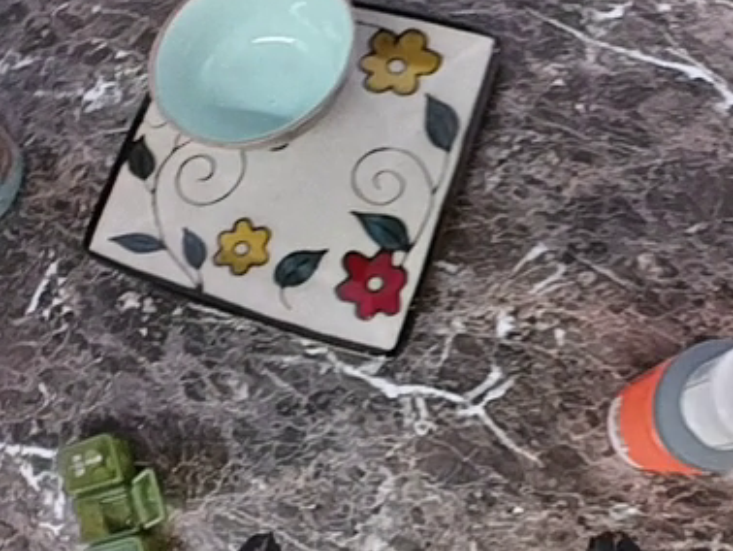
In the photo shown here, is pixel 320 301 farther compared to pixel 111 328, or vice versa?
pixel 111 328

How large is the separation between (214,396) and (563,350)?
0.639 ft

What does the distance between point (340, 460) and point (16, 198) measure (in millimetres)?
290

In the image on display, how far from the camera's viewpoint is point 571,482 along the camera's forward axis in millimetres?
325

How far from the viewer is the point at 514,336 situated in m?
0.351

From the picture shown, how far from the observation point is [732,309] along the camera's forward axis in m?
0.334

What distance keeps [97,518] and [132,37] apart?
1.078ft

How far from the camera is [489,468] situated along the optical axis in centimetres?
33.4

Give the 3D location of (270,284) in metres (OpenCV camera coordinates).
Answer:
(-0.053, 0.005, 0.366)

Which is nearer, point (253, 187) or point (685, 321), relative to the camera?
point (685, 321)

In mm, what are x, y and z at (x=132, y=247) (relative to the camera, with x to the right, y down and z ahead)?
(-141, -15, 384)

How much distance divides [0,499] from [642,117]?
1.544 feet

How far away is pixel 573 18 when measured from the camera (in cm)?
39.8

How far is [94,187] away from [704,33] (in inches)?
16.60

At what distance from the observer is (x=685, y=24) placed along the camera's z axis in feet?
1.264

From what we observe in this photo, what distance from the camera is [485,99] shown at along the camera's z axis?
0.370 metres

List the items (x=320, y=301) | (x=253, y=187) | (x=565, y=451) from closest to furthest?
(x=565, y=451), (x=320, y=301), (x=253, y=187)

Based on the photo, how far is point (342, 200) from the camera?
14.86 inches

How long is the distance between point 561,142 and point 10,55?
16.92 inches

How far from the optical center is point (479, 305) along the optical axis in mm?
358

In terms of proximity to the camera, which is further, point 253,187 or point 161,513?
point 253,187

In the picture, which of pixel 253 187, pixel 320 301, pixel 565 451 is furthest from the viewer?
pixel 253 187

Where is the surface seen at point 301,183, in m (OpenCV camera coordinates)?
(-0.038, -0.053, 0.385)
